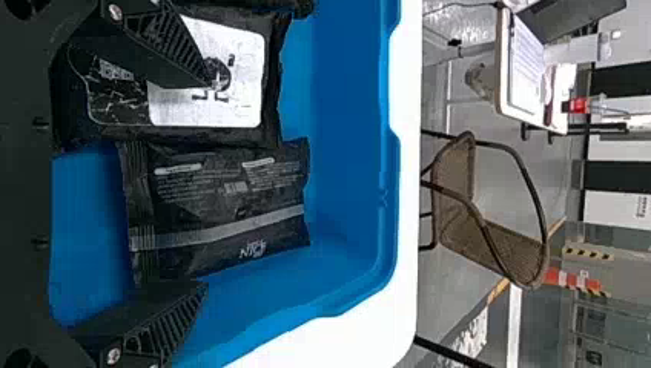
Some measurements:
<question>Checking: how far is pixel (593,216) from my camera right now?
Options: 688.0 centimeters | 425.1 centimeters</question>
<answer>688.0 centimeters</answer>
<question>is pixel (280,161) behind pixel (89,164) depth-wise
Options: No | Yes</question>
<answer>Yes</answer>
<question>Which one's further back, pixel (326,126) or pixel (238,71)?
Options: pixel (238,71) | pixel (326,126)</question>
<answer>pixel (326,126)</answer>
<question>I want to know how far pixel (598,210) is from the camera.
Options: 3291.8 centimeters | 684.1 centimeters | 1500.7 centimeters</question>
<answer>684.1 centimeters</answer>
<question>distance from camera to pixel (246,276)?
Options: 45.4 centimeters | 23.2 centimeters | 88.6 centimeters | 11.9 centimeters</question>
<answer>23.2 centimeters</answer>
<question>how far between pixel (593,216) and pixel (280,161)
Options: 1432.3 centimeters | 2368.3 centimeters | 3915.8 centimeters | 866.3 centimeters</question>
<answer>866.3 centimeters</answer>
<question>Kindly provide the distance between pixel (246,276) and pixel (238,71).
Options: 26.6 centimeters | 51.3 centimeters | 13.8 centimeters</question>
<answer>13.8 centimeters</answer>
